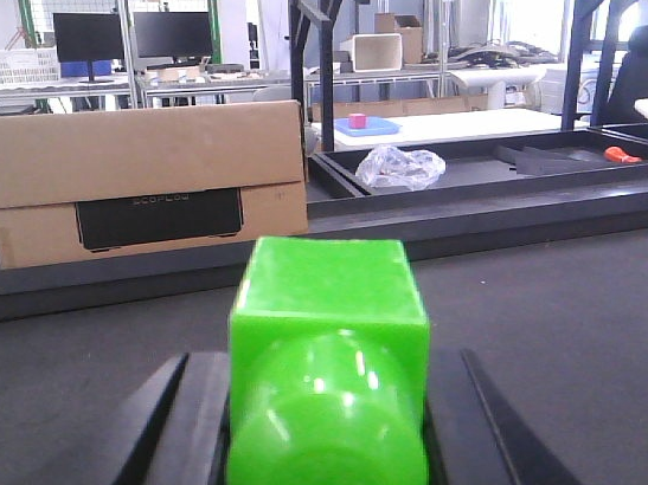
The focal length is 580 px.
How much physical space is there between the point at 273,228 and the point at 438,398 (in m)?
0.848

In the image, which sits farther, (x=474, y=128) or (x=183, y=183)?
(x=474, y=128)

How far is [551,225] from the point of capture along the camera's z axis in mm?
1071

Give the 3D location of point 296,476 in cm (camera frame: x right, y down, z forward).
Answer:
(-0.4, 3.1, 7.9)

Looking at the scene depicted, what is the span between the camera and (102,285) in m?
0.872

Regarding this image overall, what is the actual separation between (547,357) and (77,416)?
21.77 inches

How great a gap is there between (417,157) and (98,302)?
115.0 centimetres

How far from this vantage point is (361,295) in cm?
9.9

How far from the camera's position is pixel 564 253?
103.0 centimetres

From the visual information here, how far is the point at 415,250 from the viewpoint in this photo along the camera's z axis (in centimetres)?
100.6

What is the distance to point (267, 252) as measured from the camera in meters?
0.111

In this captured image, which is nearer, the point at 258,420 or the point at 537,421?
the point at 258,420

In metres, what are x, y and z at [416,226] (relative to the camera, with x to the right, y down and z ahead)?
(0.155, -0.027, 0.987)

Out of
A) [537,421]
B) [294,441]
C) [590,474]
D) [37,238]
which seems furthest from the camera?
[37,238]

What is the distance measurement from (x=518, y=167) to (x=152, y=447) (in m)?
1.659

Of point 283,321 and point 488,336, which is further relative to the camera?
point 488,336

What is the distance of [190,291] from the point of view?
91.9cm

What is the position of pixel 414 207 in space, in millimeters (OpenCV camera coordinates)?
(194, -75, 1259)

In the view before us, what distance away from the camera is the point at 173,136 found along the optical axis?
0.856m

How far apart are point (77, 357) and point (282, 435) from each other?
0.754 m

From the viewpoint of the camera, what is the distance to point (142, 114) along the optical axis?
2.734 feet

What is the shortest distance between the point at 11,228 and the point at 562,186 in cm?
111.1

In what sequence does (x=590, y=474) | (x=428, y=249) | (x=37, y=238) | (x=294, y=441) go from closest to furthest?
(x=294, y=441)
(x=590, y=474)
(x=37, y=238)
(x=428, y=249)
